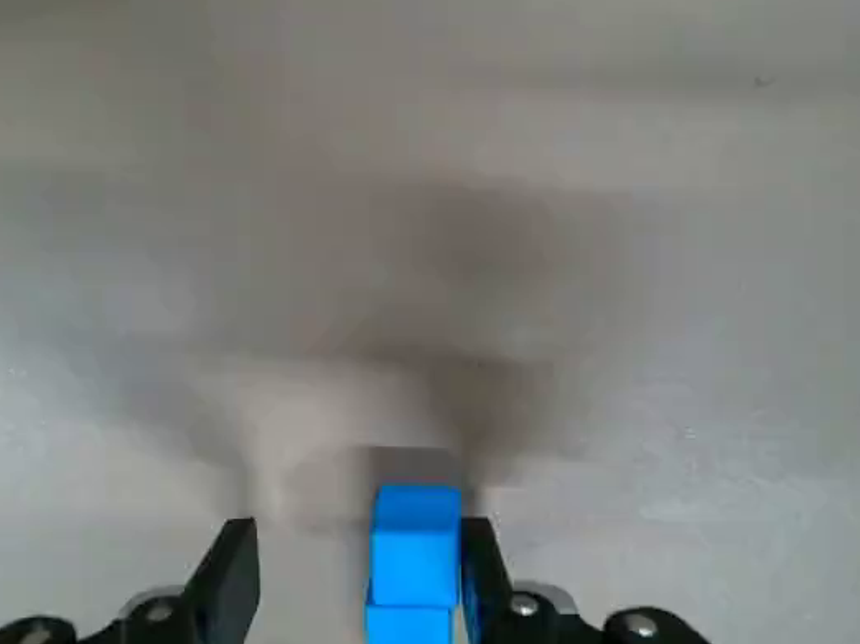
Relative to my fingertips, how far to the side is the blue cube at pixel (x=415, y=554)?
Relative to the jaws, the side-to-side position of the blue cube at pixel (x=415, y=554) is 0.5 inches to the right.

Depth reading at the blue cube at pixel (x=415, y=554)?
Looking through the camera, the blue cube at pixel (x=415, y=554) is about 5.3 inches away.

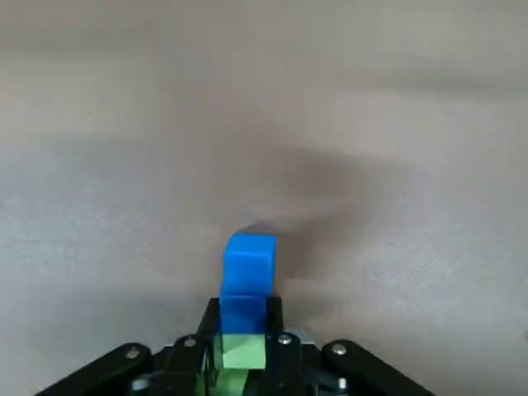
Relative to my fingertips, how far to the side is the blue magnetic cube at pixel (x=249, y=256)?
Relative to the jaws, the side-to-side position of the blue magnetic cube at pixel (x=249, y=256) is 0.1 inches to the right.

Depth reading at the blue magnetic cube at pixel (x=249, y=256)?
Looking through the camera, the blue magnetic cube at pixel (x=249, y=256) is about 5.0 inches away.

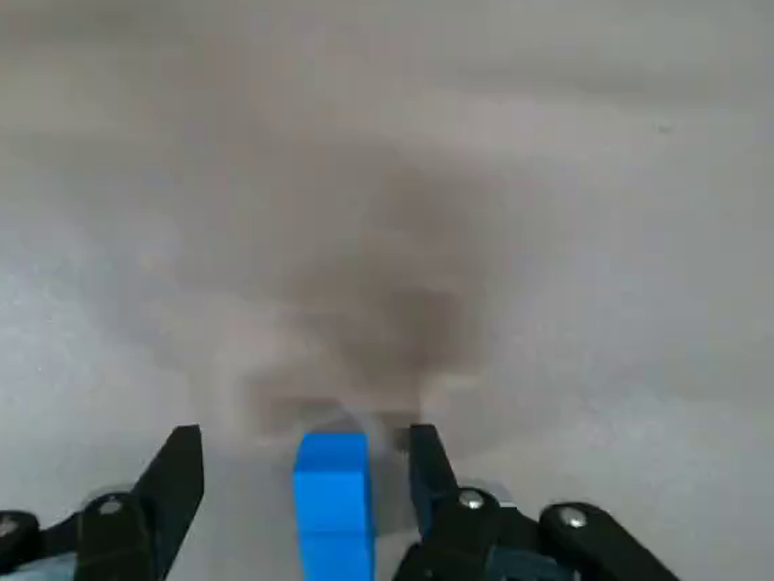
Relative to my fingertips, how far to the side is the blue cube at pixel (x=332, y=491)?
Relative to the jaws, the side-to-side position of the blue cube at pixel (x=332, y=491) is 0.3 inches to the right.

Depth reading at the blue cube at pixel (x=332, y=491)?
Looking through the camera, the blue cube at pixel (x=332, y=491) is about 5.4 inches away.

